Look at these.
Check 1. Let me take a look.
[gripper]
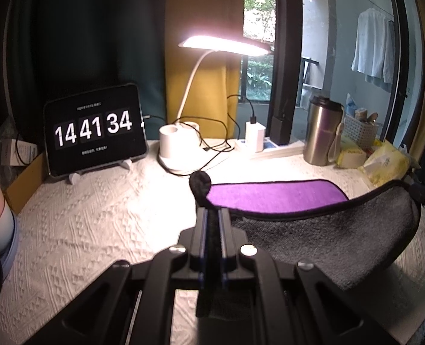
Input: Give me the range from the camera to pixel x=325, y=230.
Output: roughly 12.2 cm
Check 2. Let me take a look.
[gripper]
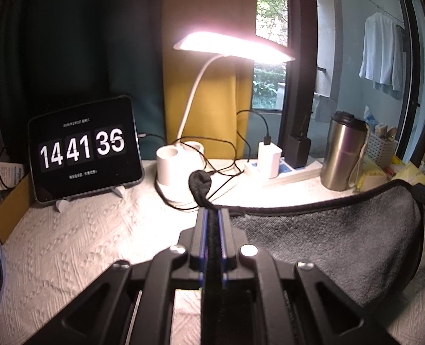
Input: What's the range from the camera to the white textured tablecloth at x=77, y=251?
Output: roughly 19.9 cm
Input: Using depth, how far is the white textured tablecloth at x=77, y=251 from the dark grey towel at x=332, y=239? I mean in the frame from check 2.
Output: roughly 31.2 cm
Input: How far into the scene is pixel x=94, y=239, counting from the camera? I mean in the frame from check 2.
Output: roughly 22.4 cm
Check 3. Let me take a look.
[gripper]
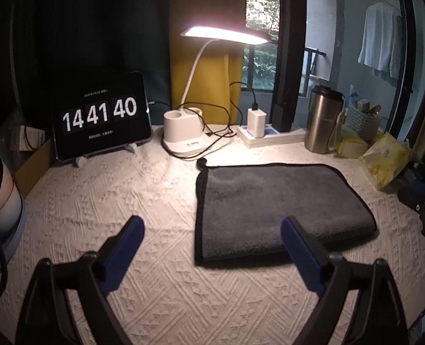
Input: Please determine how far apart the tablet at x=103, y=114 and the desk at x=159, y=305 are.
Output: roughly 39.2 cm
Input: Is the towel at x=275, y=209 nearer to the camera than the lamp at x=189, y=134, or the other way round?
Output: the towel
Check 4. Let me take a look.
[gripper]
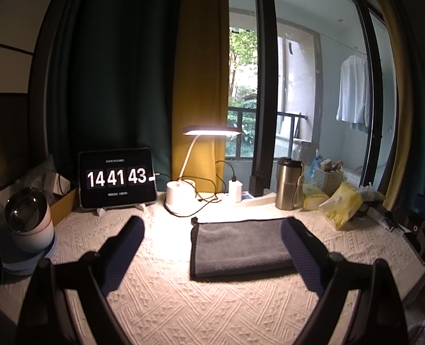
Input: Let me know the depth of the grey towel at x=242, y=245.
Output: roughly 38.3 cm
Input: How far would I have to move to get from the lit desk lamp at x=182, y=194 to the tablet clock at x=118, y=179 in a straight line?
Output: roughly 20.5 cm
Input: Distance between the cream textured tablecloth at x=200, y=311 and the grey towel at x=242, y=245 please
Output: roughly 18.7 cm
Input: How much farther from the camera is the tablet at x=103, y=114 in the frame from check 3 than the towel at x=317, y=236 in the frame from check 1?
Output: 23.5 cm
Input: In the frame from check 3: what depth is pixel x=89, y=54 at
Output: roughly 30.0 cm
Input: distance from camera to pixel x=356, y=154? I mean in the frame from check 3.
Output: roughly 38.7 cm
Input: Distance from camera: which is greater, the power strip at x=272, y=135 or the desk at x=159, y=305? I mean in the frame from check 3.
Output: the power strip
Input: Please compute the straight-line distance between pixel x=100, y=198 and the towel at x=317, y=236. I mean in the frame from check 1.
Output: roughly 33.1 cm
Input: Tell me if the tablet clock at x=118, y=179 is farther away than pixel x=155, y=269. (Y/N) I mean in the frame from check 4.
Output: Y
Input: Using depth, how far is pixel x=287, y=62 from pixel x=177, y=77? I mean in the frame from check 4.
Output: roughly 278.2 cm
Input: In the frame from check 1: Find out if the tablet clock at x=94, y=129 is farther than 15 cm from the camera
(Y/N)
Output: Y
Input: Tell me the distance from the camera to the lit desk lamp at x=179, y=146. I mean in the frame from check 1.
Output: roughly 38.2 cm
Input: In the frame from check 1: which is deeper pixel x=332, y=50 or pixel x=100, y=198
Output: pixel x=332, y=50
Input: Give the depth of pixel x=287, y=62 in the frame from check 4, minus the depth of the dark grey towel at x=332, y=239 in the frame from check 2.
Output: 230.6 cm
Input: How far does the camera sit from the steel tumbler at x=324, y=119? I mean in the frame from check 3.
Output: roughly 35.5 cm
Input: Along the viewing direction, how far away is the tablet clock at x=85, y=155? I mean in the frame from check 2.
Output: roughly 28.9 cm
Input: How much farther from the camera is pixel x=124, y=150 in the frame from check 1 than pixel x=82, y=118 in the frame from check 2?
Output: 8.9 cm
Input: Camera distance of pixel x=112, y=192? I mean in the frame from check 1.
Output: roughly 30.4 cm
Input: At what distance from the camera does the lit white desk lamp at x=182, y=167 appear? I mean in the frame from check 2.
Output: roughly 32.3 cm
